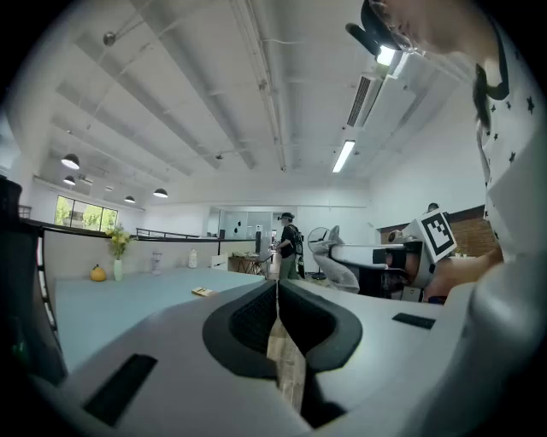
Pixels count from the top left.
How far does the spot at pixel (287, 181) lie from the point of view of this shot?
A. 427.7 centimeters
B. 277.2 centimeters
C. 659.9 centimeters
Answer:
A. 427.7 centimeters
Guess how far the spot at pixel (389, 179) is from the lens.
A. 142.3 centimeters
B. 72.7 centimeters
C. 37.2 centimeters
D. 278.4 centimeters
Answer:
D. 278.4 centimeters
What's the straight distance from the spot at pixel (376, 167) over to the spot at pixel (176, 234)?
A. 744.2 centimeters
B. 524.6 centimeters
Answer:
A. 744.2 centimeters
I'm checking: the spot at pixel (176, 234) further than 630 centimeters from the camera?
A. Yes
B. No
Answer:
B. No
